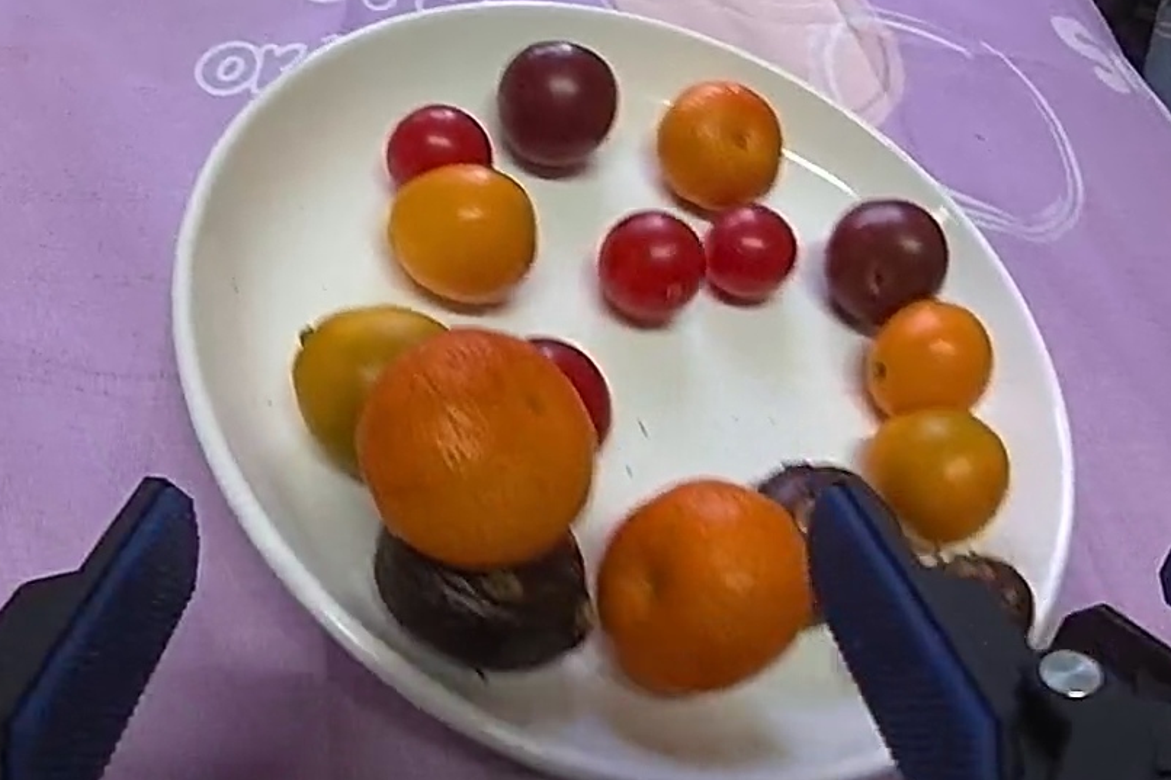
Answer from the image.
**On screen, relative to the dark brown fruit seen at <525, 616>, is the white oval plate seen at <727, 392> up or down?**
Up.

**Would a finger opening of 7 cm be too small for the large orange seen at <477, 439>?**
No.

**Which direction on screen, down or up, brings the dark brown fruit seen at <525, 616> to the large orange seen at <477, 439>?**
Up.

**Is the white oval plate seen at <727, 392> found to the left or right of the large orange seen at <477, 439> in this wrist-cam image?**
Right.

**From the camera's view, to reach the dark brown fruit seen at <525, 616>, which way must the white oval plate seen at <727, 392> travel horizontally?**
Left.

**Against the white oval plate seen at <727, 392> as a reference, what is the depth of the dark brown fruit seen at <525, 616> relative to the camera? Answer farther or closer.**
Closer.

